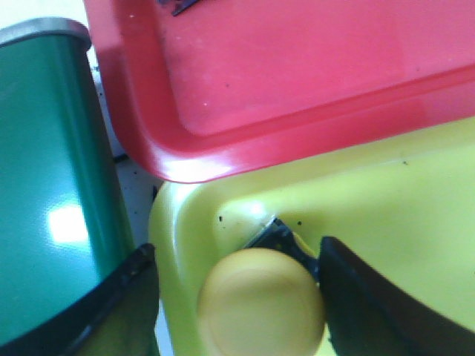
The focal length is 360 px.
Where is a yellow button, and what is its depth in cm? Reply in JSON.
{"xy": [261, 303], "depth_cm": 10.5}
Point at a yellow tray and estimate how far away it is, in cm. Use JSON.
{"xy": [395, 196], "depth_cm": 17.6}
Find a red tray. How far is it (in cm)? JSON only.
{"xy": [231, 87], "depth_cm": 18.7}
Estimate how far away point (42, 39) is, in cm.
12.6
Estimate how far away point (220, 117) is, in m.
0.187
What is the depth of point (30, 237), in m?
0.125
